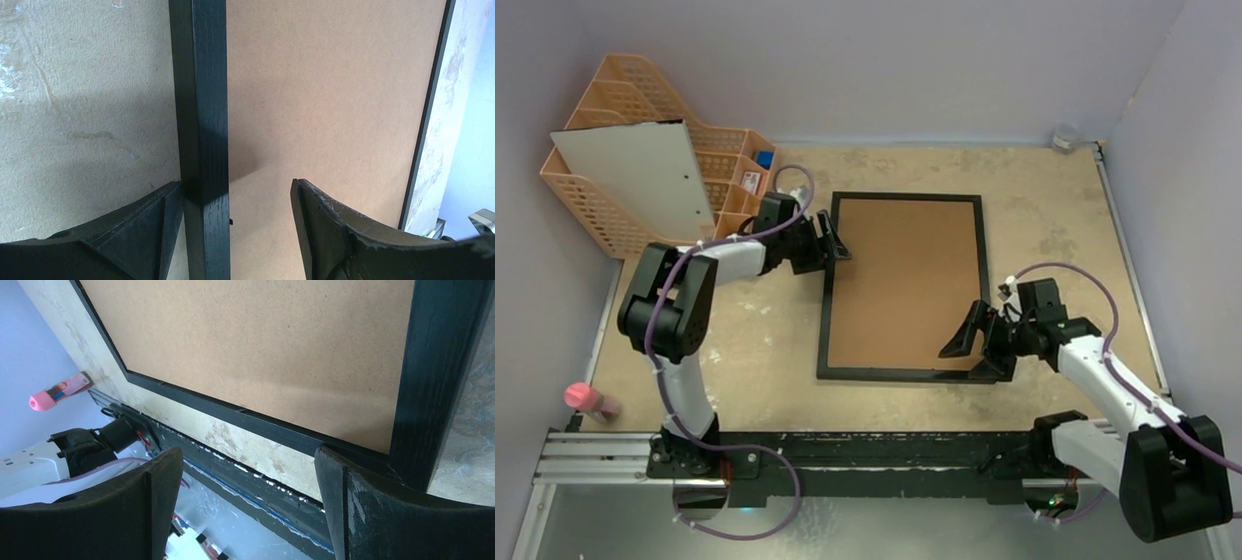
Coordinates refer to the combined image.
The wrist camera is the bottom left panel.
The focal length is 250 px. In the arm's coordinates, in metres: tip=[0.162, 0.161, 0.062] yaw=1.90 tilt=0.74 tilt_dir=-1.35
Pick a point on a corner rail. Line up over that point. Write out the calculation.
Corner rail: pixel (443, 368)
Spot straight below the gripper: (296, 408)
Gap right in the image: about 0.062 m
Gap up in the image: about 0.063 m
Image right, in the arm's axes = (cos(yaw), sin(yaw)) = (cos(1.90), sin(1.90)) = (-0.323, 0.946)
Image up, in the arm's axes = (-sin(yaw), cos(yaw)) = (-0.946, -0.323)
Move = gap right * image right + gap up * image up = 0.062 * (-0.323, 0.946) + 0.063 * (-0.946, -0.323) = (-0.080, 0.038) m
Target = tip + move = (0.162, 0.161) + (-0.080, 0.038) = (0.082, 0.199) m
Distance to move = sqrt((-0.080)^2 + 0.038^2) = 0.089 m
Already lined up (within 0.02 m)? 0.089 >= 0.02, so no
